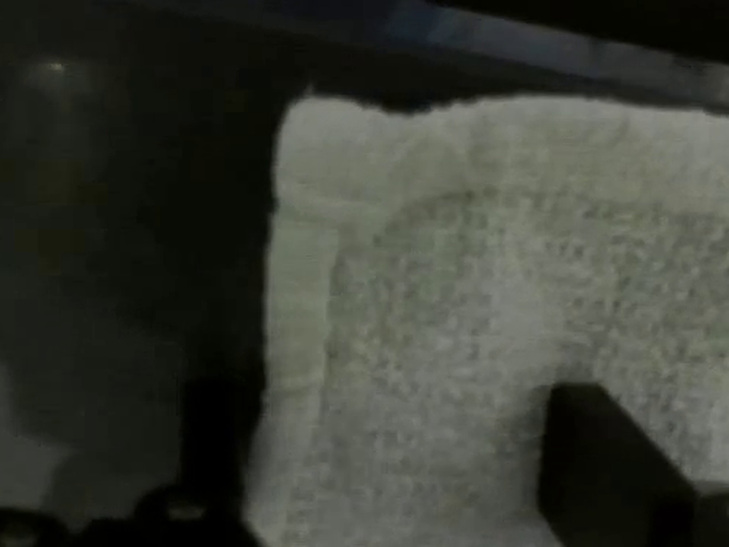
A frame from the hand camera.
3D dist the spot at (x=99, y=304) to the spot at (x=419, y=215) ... 50 mm
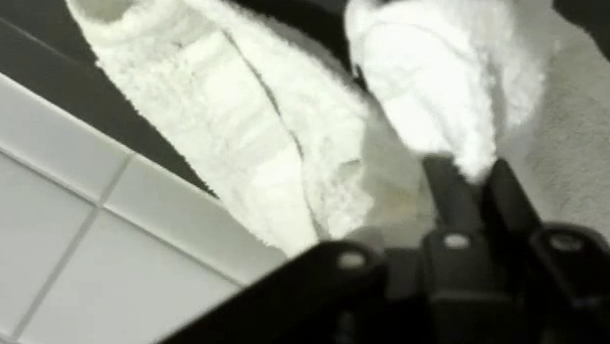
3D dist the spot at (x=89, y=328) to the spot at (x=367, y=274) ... 250 mm
